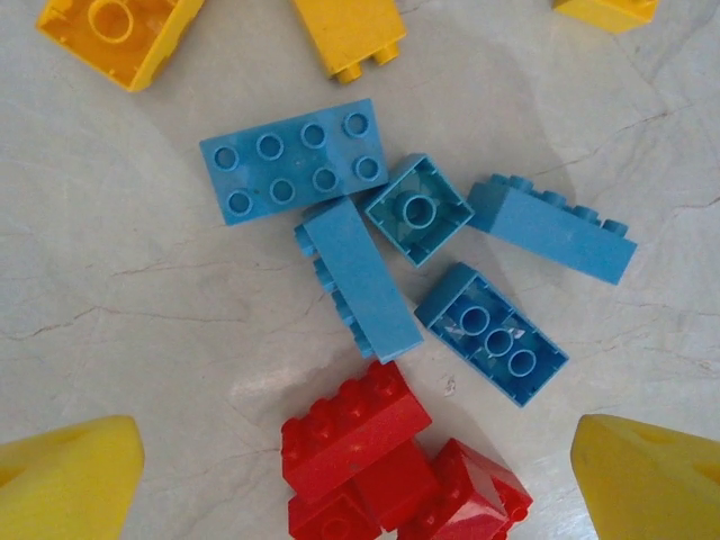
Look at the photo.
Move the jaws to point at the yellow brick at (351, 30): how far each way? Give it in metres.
0.001 metres to the left; 0.081 metres up
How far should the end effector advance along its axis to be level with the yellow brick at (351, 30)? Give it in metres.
~0.109 metres
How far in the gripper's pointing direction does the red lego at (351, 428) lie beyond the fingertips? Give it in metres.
~0.066 metres
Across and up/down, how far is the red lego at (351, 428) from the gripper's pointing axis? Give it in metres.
0.001 metres to the left; 0.064 metres down
